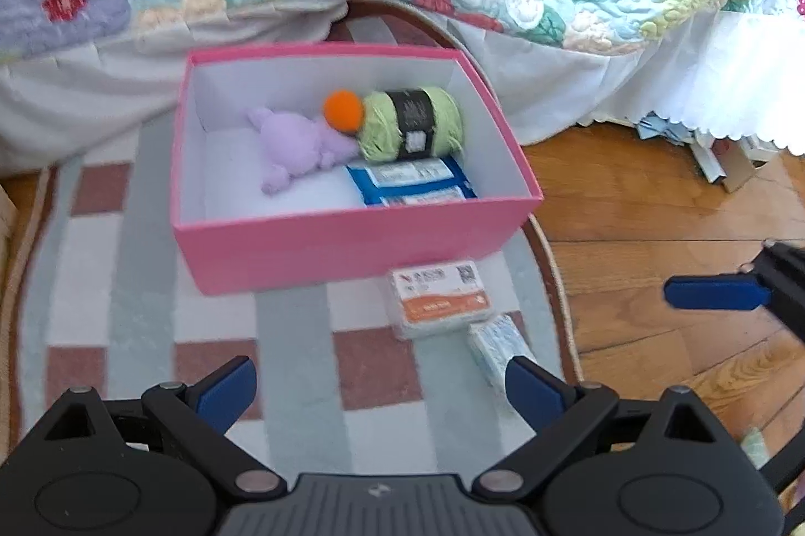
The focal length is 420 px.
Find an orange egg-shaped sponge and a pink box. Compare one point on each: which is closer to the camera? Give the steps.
Orange egg-shaped sponge: pixel (343, 108), depth ≈ 38.8 cm
Pink box: pixel (241, 238), depth ≈ 27.1 cm
Depths: 27.1 < 38.8
Answer: pink box
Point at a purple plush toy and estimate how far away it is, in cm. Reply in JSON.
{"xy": [300, 145], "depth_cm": 38.9}
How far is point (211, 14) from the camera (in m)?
0.363
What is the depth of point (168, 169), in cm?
39.0
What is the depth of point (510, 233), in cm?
36.6
